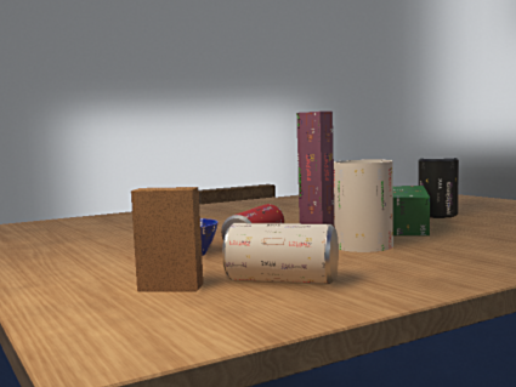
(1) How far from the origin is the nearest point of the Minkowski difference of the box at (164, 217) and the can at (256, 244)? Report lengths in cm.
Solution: 2.4
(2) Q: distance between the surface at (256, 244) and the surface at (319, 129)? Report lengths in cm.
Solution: 29.3
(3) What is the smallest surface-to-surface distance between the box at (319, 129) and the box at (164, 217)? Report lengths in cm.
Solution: 27.9
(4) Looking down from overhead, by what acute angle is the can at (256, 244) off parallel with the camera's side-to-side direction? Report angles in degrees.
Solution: 17
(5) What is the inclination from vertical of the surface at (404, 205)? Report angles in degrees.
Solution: 0
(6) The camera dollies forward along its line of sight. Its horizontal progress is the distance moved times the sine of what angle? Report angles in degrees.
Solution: 84
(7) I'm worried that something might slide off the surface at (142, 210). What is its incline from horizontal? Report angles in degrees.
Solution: 90
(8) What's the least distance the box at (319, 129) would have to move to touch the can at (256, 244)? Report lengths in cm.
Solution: 20.2
